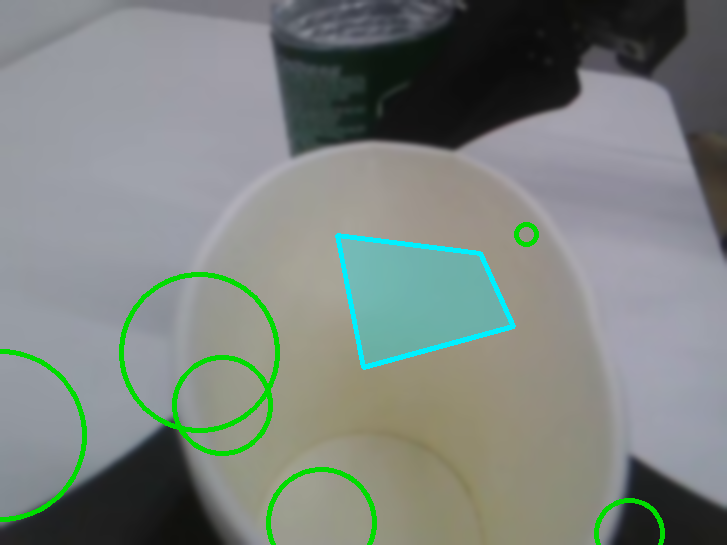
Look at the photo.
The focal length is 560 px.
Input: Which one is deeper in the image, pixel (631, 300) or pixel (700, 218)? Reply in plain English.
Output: Pixel (700, 218) sits farther back.
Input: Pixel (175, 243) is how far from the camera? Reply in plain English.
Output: It's about 31.8 cm away.
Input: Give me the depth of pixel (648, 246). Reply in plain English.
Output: I'd estimate 33.5 cm.
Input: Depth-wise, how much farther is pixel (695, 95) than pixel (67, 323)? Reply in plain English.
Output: I'd say 134.6 cm.
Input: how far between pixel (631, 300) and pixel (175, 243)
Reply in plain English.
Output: Close to 25.1 cm.
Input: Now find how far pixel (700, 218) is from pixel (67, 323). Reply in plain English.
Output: ~37.2 cm
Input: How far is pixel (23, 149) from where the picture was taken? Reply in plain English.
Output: The depth is 38.1 cm.
